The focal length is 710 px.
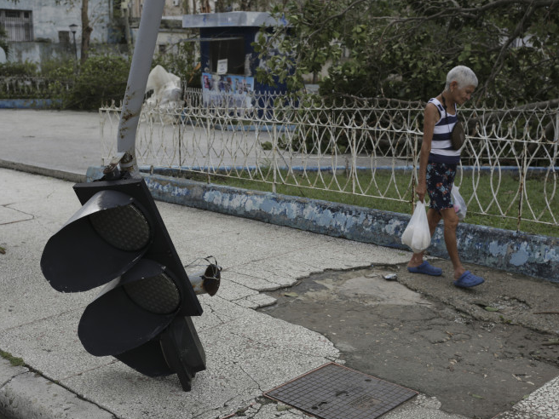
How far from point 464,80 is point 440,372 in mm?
2388

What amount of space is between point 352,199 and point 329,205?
1059mm

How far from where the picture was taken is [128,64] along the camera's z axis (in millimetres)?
23618

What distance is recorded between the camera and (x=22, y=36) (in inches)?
1498

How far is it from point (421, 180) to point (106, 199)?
297 centimetres

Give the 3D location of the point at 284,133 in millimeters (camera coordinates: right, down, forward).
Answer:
(62, -1015, 9385)

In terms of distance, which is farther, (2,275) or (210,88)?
(210,88)

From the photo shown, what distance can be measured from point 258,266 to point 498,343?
2302mm

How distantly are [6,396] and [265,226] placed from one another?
4164 millimetres

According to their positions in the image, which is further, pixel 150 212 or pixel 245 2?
pixel 245 2

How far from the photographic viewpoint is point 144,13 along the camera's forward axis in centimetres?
356

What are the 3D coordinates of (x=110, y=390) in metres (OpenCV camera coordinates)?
(-0.93, 0.99, 3.87)

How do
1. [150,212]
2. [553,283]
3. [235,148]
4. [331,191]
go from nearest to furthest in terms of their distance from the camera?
[150,212], [553,283], [331,191], [235,148]

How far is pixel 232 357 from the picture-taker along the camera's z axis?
14.1 ft

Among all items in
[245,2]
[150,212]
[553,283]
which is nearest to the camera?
[150,212]

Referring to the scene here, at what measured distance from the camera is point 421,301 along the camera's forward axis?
5.39 meters

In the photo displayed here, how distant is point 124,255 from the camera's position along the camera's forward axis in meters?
3.60

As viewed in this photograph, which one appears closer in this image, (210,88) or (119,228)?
(119,228)

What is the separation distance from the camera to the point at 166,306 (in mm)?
3730

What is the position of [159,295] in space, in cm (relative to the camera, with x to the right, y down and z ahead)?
(-63, 45, 372)

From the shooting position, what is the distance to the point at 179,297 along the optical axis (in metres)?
3.67

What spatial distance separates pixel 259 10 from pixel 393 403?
88.0 feet

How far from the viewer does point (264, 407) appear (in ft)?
12.2
